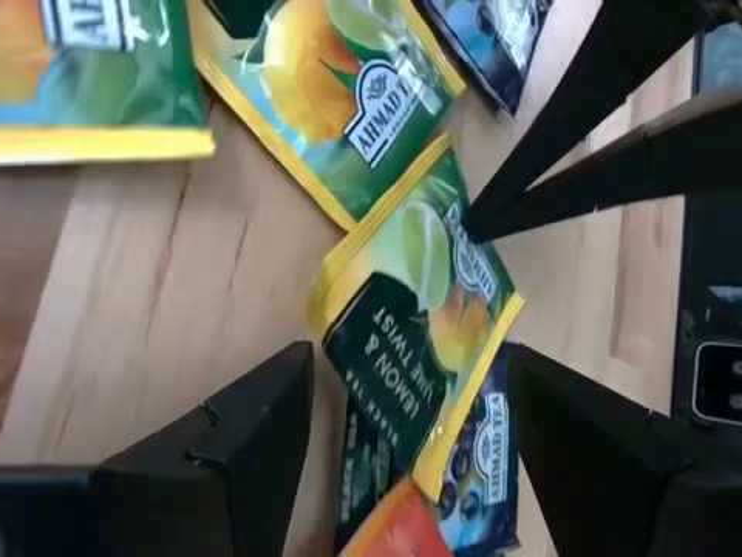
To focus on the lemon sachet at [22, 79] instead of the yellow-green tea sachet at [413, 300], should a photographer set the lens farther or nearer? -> Nearer
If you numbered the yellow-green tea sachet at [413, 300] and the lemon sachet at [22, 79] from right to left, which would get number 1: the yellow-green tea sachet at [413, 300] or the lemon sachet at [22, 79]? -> The yellow-green tea sachet
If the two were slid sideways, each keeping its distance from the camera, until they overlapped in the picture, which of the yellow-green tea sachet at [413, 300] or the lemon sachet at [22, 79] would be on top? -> The lemon sachet
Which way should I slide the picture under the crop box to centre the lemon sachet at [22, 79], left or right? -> Right
